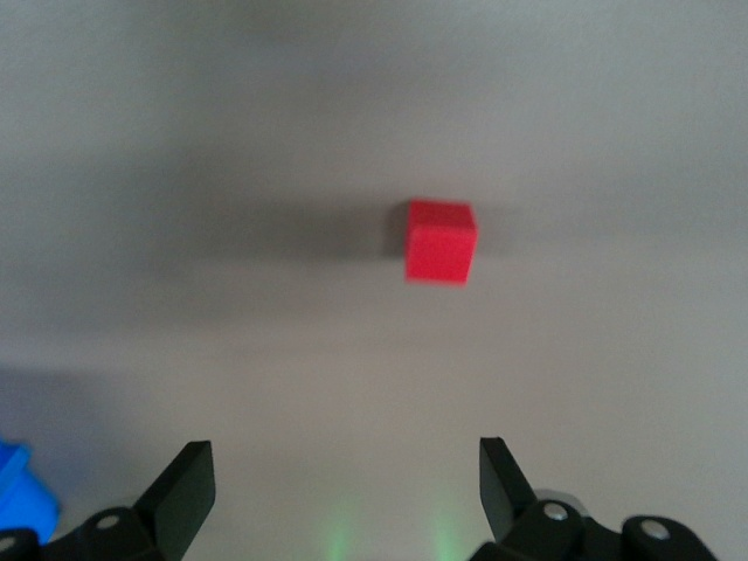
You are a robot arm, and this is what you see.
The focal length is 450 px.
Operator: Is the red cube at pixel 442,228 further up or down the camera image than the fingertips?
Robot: Up
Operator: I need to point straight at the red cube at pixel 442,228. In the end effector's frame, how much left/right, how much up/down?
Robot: Right by 0.045 m; up by 0.079 m
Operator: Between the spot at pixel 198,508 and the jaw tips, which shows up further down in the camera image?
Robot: The spot at pixel 198,508
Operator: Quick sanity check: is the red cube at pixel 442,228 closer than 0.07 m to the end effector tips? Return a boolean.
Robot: False
